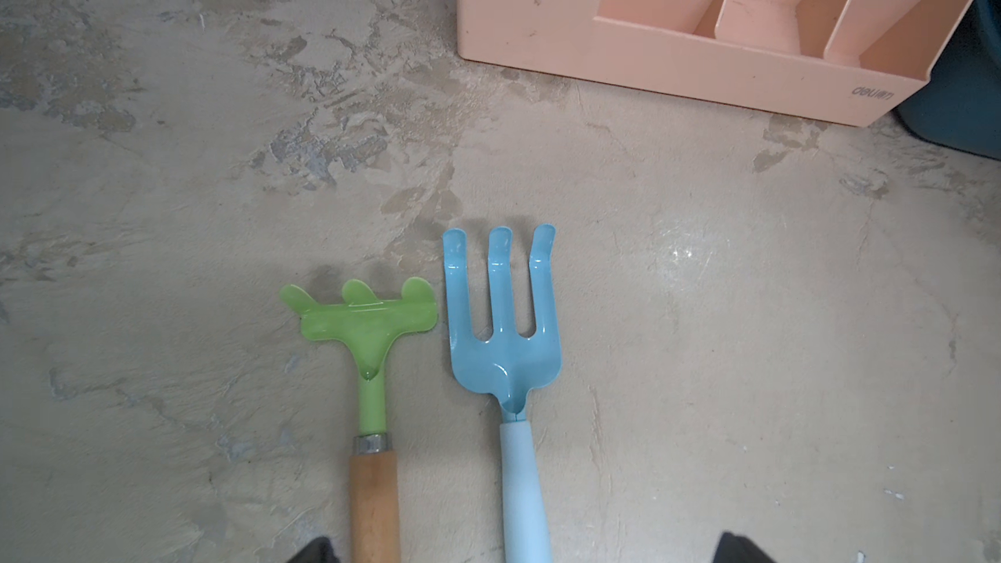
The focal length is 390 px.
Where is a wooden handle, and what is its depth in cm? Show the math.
Position in the image: (374, 494)
Edges: (352, 550), (399, 548)
Apparent size = sqrt((399 - 352)^2 + (550 - 548)^2) = 47 px
Actual size: about 2.1 cm
Depth = focal length * actual size / apparent size = 390 * 2.1 / 47 = 17.4 cm
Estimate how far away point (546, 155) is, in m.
0.261
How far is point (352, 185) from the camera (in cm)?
23.7
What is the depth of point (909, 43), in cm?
27.4
